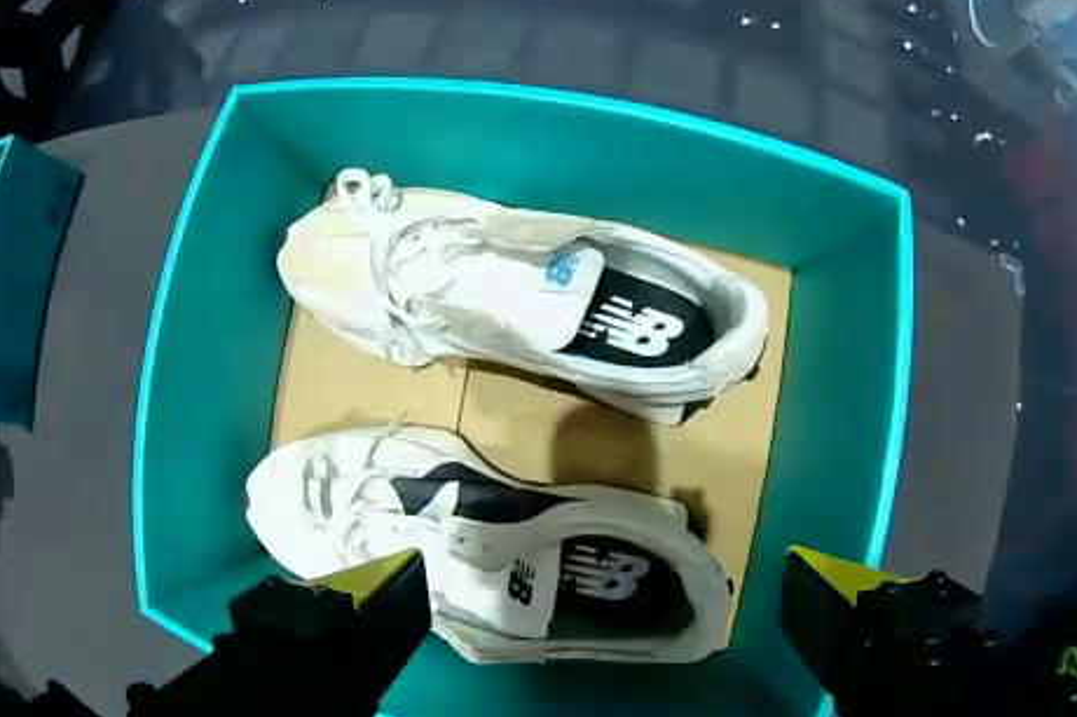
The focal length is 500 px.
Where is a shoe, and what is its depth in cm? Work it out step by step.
Pixel: (420, 275)
Endpoints: (507, 363), (541, 212)
Apparent size = √((541 − 507)² + (363 − 212)²) = 155 px
Actual size ≈ 7.7 cm
Distance = focal length × actual size ÷ apparent size = 500 × 7.7 ÷ 155 = 24.8 cm
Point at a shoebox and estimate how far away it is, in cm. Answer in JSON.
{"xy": [790, 462], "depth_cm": 30.0}
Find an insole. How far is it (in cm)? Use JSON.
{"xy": [638, 322], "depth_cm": 25.8}
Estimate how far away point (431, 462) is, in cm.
26.2
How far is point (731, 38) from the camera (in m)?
0.358
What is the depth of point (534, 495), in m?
0.243
